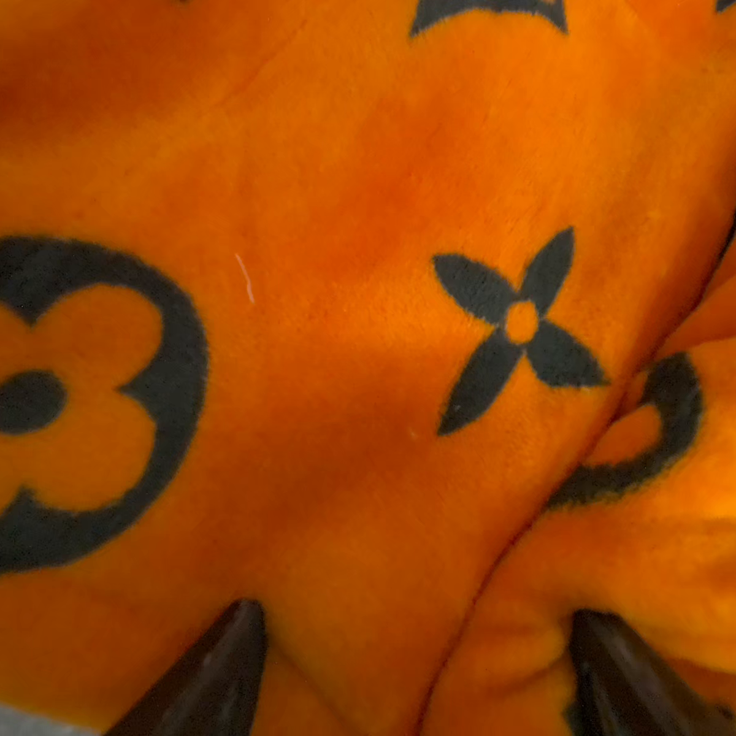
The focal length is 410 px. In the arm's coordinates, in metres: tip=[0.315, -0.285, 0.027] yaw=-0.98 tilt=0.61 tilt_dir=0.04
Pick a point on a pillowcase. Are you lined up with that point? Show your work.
Pillowcase: pixel (345, 255)
Spot straight below the gripper: (419, 603)
Gap right in the image ≈ -0.016 m
Gap up in the image ≈ 0.075 m
Image right, in the arm's axes = (cos(yaw), sin(yaw)) = (cos(-0.98), sin(-0.98)) = (0.557, -0.830)
Image up, in the arm's axes = (-sin(yaw), cos(yaw)) = (0.830, 0.557)
Move = gap right × image right + gap up × image up = -0.016 × (0.557, -0.830) + 0.075 × (0.830, 0.557) = (0.053, 0.055) m
New position = tip + move = (0.315, -0.285) + (0.053, 0.055) = (0.368, -0.230) m
Length of the move = √(0.053² + 0.055²) = 0.076 m
Lined up (within 0.02 m)? 0.076 ≥ 0.02, so no
